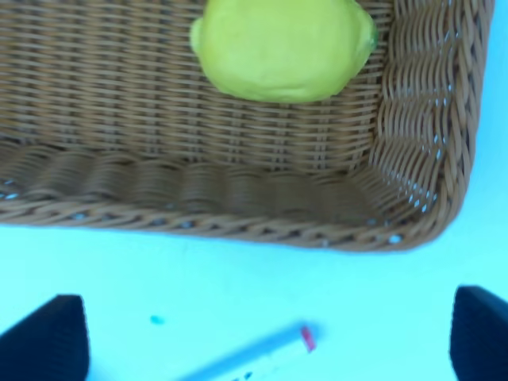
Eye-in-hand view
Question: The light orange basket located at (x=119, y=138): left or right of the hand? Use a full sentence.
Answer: With the gripper as reference, the light orange basket located at (x=119, y=138) sits to the left.

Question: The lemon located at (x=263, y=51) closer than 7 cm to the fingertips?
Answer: No

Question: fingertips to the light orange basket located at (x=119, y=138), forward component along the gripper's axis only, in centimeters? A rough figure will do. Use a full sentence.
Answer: Moving straight along its axis, the tool tip reaches the level of the light orange basket located at (x=119, y=138) after 18 cm.

